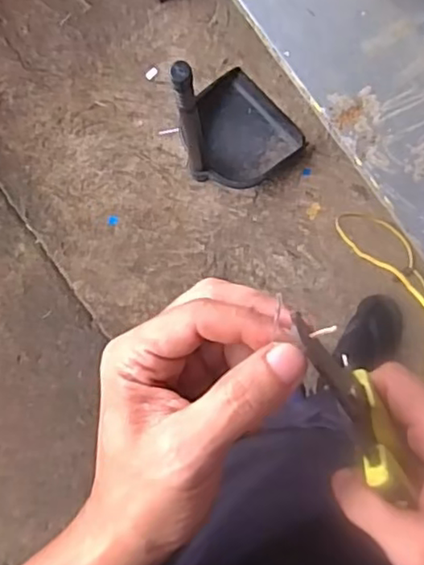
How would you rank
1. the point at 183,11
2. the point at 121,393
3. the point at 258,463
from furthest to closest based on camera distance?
the point at 183,11 > the point at 258,463 > the point at 121,393

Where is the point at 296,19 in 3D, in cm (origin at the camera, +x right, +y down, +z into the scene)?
(8.4, -26.0, 59.4)

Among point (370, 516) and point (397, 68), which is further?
point (397, 68)

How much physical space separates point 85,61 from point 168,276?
51.2 cm

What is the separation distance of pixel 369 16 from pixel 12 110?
100.0 centimetres

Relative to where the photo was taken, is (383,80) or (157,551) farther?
(383,80)

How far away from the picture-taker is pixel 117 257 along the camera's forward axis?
1.403 metres

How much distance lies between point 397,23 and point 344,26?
53mm

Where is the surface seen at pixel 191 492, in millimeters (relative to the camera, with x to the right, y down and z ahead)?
(-8, 81, 252)

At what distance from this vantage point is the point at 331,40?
1.937 ft

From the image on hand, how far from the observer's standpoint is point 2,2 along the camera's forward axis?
4.583 feet

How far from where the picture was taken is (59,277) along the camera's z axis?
1.415m

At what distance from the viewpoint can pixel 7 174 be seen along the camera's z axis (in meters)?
1.382

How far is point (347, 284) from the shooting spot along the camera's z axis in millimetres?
1342

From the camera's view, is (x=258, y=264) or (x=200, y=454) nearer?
(x=200, y=454)

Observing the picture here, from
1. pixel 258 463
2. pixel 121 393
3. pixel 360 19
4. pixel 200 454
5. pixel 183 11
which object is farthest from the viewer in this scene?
pixel 183 11

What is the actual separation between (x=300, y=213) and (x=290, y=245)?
0.237ft

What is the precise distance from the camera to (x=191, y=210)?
136.6 cm

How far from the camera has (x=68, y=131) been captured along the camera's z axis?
1372 mm

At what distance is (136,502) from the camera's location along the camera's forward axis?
0.844ft

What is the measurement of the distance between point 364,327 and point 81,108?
2.563 ft

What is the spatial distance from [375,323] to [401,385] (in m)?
1.046

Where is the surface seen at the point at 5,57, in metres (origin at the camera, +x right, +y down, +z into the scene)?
(-0.464, -0.508, 1.391)
